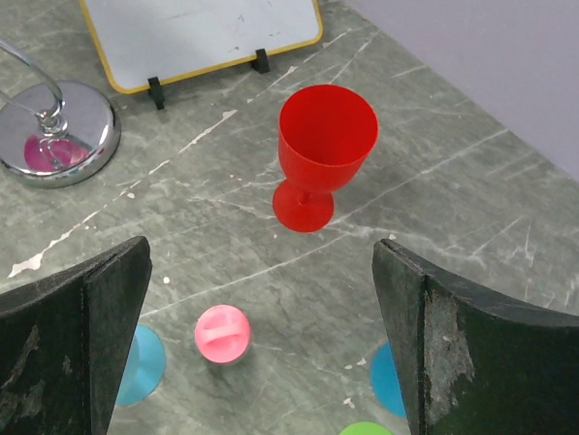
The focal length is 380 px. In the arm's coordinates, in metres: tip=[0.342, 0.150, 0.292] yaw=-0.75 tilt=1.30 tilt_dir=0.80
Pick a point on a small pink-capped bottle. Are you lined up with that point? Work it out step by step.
Small pink-capped bottle: at (222, 328)
Spot straight below the gripper: (252, 321)
Error right in the image ~ -0.023 m
Error up in the image ~ -0.019 m
Image right, in the arm's axes = (cos(yaw), sin(yaw)) = (cos(-0.75), sin(-0.75)) = (0.732, -0.682)
Image up, in the arm's axes = (-sin(yaw), cos(yaw)) = (0.682, 0.732)
Move = error right * image right + error up * image up = -0.023 * (0.732, -0.682) + (-0.019) * (0.682, 0.732) = (-0.030, 0.002) m
Target = tip + move = (0.342, 0.150) + (-0.030, 0.002) = (0.312, 0.152) m
Length of the move = sqrt((-0.030)**2 + 0.002**2) = 0.030 m
Lined up (within 0.02 m)? 0.030 >= 0.02, so no
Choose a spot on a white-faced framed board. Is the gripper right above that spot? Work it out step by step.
White-faced framed board: at (168, 24)
Spot straight below the gripper: (252, 321)
Error right in the image ~ -0.118 m
Error up in the image ~ 0.350 m
Image right, in the arm's axes = (cos(yaw), sin(yaw)) = (cos(-0.75), sin(-0.75)) = (0.732, -0.682)
Image up, in the arm's axes = (-sin(yaw), cos(yaw)) = (0.682, 0.732)
Move = error right * image right + error up * image up = -0.118 * (0.732, -0.682) + 0.350 * (0.682, 0.732) = (0.152, 0.337) m
Target = tip + move = (0.342, 0.150) + (0.152, 0.337) = (0.494, 0.487) m
Length of the move = sqrt(0.152**2 + 0.337**2) = 0.370 m
Lined up (within 0.02 m)? 0.370 >= 0.02, so no
